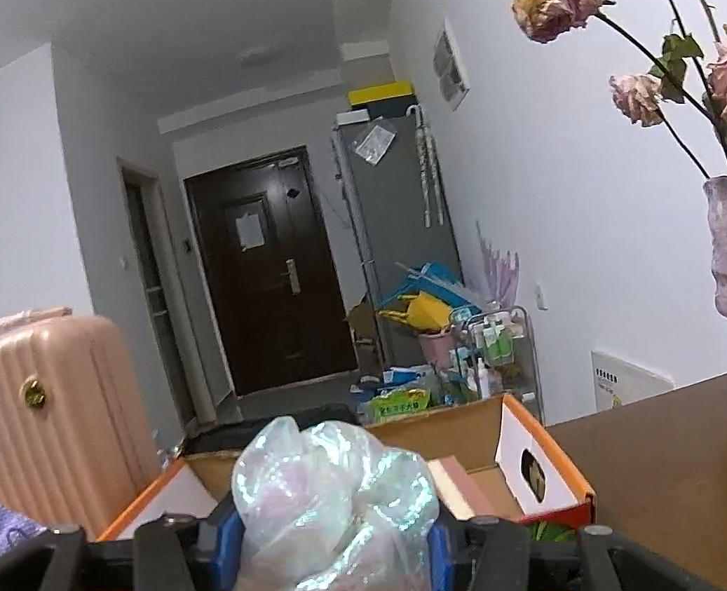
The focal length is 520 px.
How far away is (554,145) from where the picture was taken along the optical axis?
141.4 centimetres

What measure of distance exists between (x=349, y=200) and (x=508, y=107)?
1475 mm

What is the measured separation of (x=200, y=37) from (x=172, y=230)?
1653 mm

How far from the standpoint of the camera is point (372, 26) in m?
3.329

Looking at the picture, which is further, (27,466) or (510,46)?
(510,46)

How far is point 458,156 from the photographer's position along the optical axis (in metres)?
2.520

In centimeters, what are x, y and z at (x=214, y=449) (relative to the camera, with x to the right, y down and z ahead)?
(-38.0, 38.8, 125.6)

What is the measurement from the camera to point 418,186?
3029 millimetres

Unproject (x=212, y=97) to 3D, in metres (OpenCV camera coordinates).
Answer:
(-1.306, -1.809, 4.317)

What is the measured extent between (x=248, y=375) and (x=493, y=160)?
350.4 cm

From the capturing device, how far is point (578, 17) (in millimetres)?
329

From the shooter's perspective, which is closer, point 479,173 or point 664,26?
point 664,26

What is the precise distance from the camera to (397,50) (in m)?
3.196

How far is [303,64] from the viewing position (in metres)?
4.101

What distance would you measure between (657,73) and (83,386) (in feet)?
1.947

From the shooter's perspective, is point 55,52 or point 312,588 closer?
point 312,588

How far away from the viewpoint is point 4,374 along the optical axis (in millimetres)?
387

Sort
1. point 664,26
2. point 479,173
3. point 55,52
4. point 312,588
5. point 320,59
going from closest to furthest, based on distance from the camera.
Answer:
point 312,588 < point 664,26 < point 479,173 < point 55,52 < point 320,59

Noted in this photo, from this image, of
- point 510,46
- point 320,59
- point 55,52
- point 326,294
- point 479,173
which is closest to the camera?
point 510,46

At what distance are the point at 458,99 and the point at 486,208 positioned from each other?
51.1cm

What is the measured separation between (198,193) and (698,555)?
16.190ft

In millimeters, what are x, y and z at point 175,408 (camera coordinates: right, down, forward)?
(-1316, 769, 3430)

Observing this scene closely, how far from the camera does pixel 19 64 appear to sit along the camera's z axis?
2400mm
